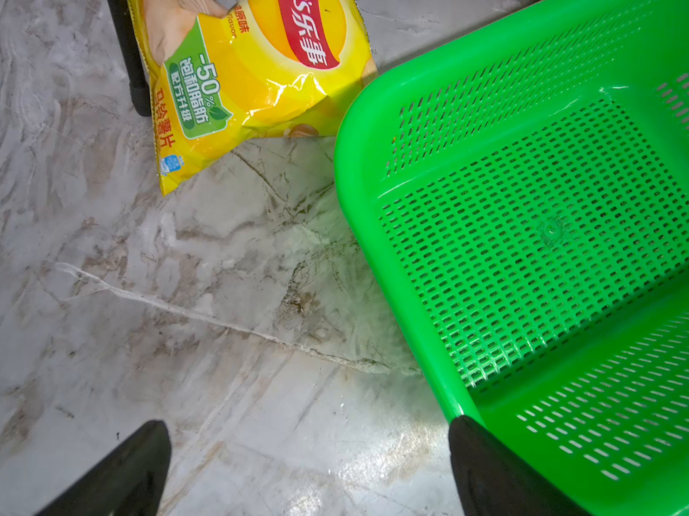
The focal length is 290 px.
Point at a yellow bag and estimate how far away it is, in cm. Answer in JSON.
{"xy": [257, 75], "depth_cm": 19.4}
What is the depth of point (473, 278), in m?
0.250
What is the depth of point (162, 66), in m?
0.192
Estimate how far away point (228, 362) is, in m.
0.236
